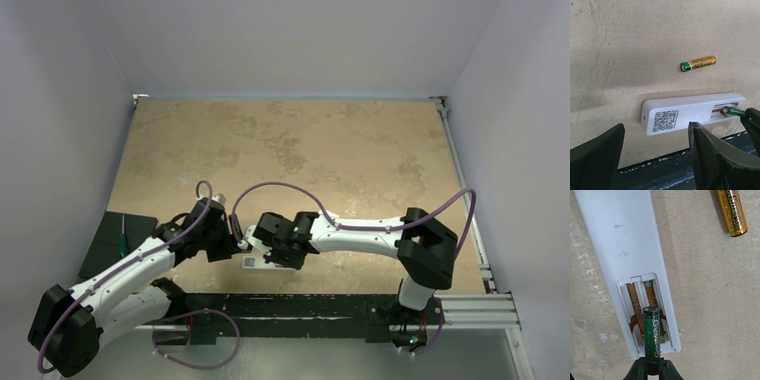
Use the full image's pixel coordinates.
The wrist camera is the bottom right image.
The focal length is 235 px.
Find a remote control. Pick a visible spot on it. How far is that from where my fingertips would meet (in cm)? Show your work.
Where the fingertips would meet: pixel (654, 356), depth ~ 14.8 cm
Remote control: pixel (613, 231), depth ~ 11.8 cm
Forward = object depth - fingertip depth = 11.8 - 14.8 = -3.0 cm
Right of the fingertips ~ -2.0 cm
Down from the fingertips ~ -6.9 cm
Total distance = sqrt(forward**2 + right**2 + down**2) = sqrt((-3.0)**2 + (-2.0)**2 + (-6.9)**2) = 7.8 cm
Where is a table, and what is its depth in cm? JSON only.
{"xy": [759, 301], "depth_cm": 16.9}
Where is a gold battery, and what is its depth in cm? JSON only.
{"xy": [731, 206], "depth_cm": 12.7}
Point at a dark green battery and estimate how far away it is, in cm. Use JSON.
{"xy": [652, 336], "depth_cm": 13.8}
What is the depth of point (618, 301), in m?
0.139
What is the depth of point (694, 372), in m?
0.201
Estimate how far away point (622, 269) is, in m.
0.129
